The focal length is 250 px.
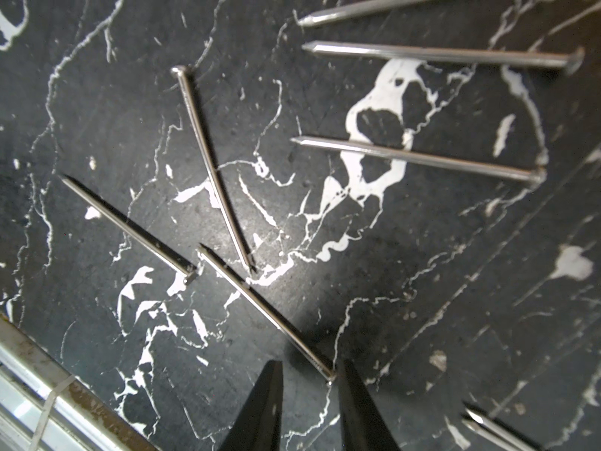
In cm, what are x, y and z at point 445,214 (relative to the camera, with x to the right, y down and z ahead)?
(4.9, -0.3, 8.3)

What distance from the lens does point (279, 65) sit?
87mm

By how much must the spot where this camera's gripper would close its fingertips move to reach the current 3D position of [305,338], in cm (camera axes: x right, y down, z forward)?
(-0.2, -0.8, 0.9)

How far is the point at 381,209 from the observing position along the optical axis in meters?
0.088

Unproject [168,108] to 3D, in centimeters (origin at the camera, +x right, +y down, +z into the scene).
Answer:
(-5.0, -4.2, 9.9)

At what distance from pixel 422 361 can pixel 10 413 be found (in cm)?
24.4

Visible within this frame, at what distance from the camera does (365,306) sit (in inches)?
3.75

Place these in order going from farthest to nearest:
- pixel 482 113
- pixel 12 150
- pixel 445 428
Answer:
pixel 12 150, pixel 445 428, pixel 482 113

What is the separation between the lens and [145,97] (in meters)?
0.101

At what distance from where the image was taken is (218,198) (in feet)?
0.325

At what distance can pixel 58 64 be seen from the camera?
4.22 inches

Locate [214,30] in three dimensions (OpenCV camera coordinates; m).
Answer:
(-0.030, -0.063, 0.090)

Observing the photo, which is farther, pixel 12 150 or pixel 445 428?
pixel 12 150

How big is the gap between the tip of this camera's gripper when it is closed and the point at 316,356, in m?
0.010

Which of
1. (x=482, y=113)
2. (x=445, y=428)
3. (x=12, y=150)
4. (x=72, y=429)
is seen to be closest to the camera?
(x=482, y=113)

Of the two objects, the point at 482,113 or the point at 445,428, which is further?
the point at 445,428

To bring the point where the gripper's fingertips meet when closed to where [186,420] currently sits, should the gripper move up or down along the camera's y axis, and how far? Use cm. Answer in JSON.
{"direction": "down", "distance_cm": 4.0}

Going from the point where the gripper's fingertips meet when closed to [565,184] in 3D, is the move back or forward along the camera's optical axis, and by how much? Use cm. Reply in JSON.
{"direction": "back", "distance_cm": 2.1}

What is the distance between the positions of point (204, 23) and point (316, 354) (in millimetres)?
123

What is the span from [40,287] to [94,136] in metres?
0.083

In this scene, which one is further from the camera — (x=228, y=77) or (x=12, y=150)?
(x=12, y=150)

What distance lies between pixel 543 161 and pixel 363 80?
60 mm

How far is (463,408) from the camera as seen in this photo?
0.307ft

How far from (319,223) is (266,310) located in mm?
40

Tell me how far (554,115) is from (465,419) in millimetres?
102

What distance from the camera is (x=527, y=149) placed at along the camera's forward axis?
0.244 ft

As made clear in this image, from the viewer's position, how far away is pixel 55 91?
110mm
